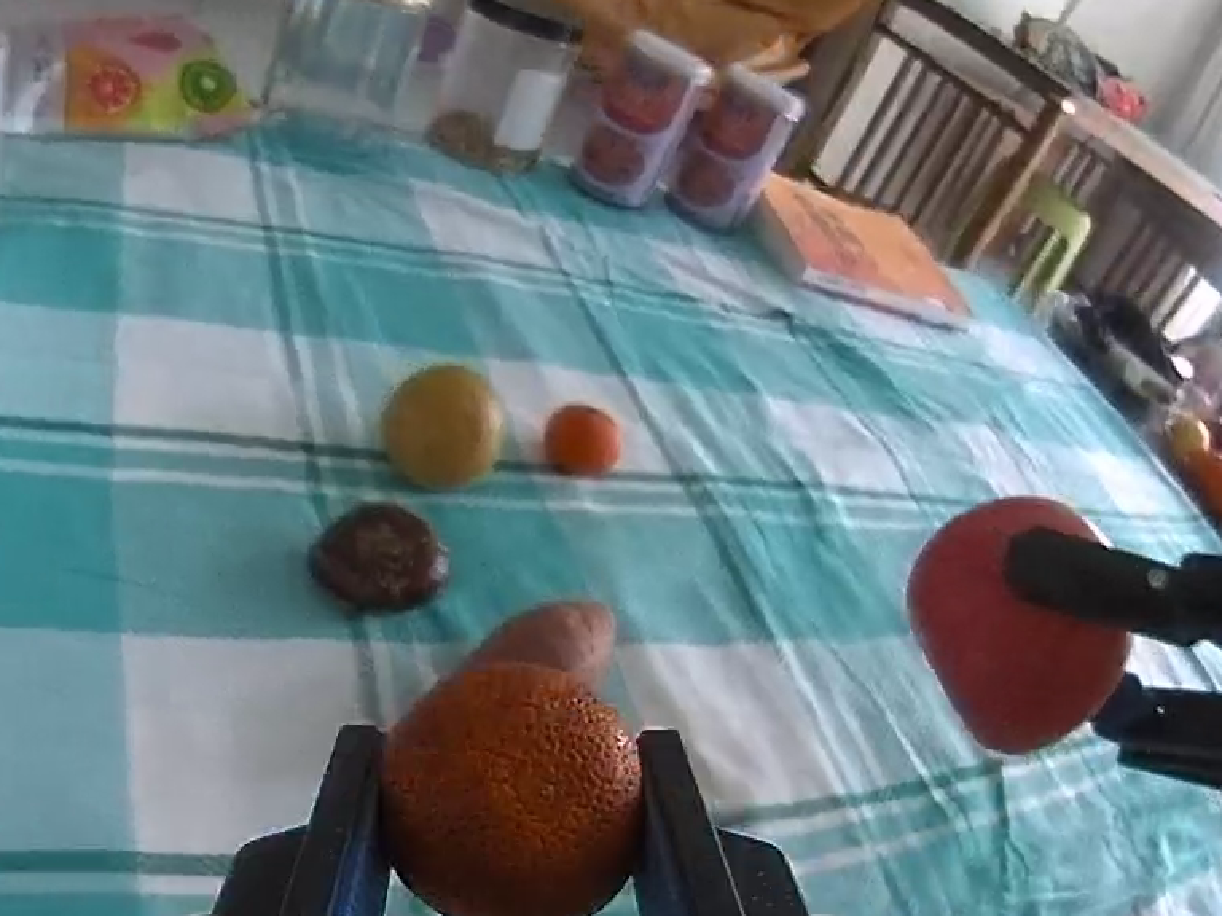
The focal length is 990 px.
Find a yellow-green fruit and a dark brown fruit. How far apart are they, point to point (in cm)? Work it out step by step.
Yellow-green fruit: at (445, 426), depth: about 37.4 cm
Dark brown fruit: at (376, 558), depth: about 32.9 cm
Difference in the image plane: about 5.2 cm
Depth difference = 37.4 - 32.9 = 4.5 cm
Total distance = sqrt(difference in the image plane^2 + depth difference^2) = sqrt(5.2^2 + 4.5^2) = 6.9 cm
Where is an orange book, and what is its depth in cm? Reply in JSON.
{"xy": [867, 255], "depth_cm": 75.9}
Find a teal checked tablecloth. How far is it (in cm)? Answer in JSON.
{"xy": [835, 343], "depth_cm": 65.4}
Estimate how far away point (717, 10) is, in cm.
219.8
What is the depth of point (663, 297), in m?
0.610
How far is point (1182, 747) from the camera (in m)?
0.240
